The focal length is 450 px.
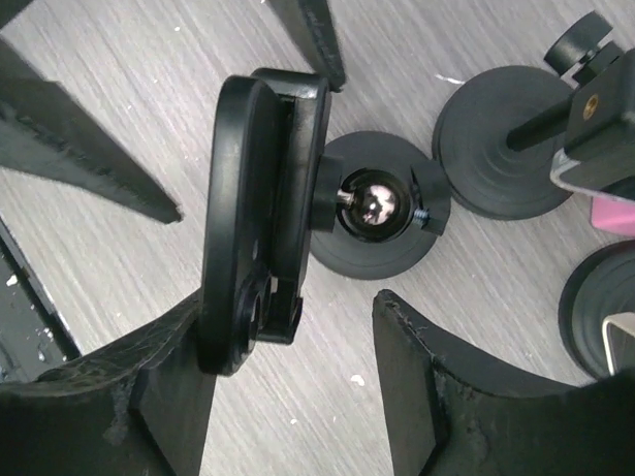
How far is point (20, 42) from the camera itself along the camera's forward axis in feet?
1.220

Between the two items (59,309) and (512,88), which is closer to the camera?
(512,88)

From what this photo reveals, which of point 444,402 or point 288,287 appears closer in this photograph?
point 444,402

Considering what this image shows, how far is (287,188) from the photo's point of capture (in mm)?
126

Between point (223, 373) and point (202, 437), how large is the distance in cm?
2.6

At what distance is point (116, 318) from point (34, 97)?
0.943 feet

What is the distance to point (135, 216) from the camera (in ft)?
1.202

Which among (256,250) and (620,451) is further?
(256,250)

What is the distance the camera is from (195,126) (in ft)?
1.180

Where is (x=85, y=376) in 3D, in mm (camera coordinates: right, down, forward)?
(-38, 23, 71)

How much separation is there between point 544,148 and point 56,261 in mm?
397

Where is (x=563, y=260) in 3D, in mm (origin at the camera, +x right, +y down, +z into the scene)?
(184, 17, 337)

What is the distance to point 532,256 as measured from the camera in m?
0.339

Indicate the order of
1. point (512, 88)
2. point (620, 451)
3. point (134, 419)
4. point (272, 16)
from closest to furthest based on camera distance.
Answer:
point (620, 451) < point (134, 419) < point (512, 88) < point (272, 16)

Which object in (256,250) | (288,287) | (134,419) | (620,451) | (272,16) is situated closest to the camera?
(620,451)

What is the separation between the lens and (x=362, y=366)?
1.156 ft

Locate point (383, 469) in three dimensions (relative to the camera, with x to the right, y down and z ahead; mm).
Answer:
(53, 184, 353)

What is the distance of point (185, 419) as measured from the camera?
0.100m

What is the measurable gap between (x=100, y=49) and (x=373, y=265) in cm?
28.6

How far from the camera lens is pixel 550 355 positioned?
0.340 m

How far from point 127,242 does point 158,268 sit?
35mm

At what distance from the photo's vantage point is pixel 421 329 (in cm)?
10.3

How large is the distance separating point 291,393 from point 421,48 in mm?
289
